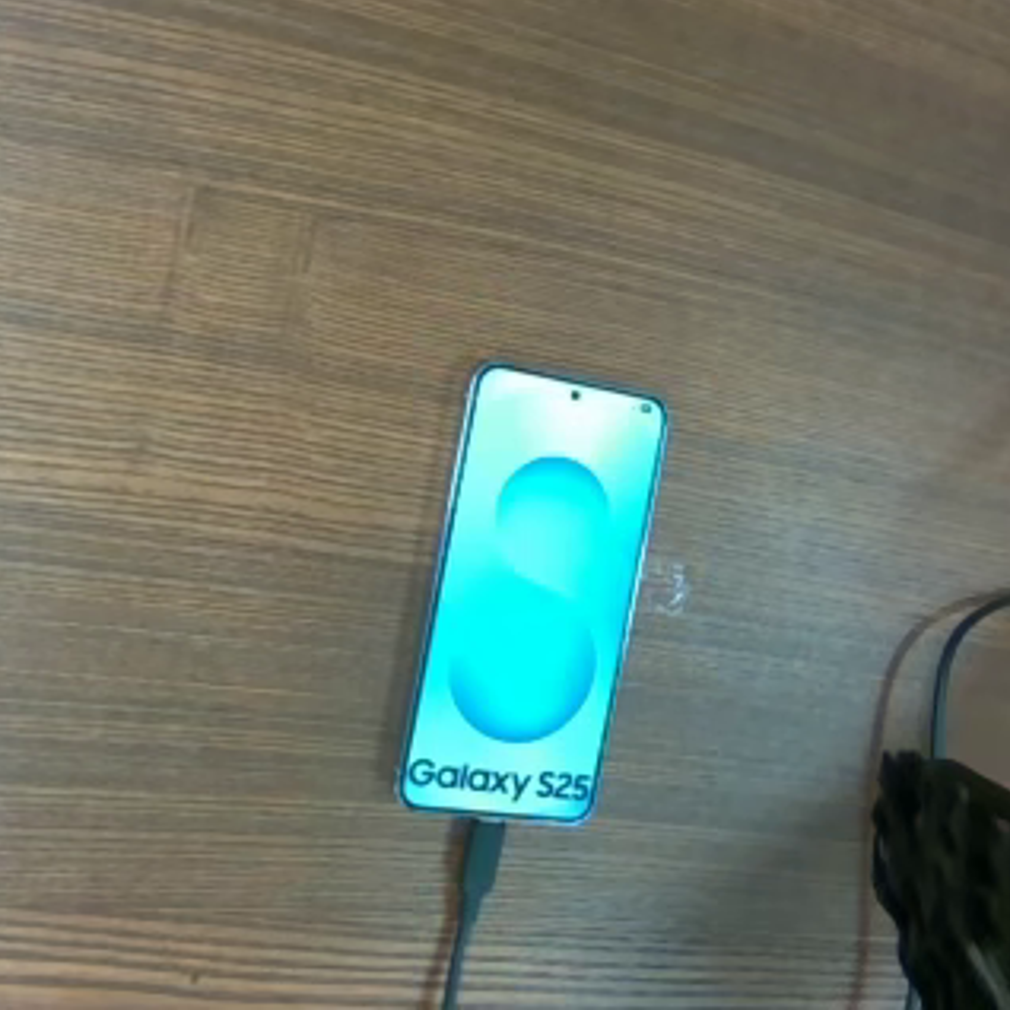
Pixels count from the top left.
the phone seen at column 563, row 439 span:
14.5 cm
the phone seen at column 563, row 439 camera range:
34.0 cm
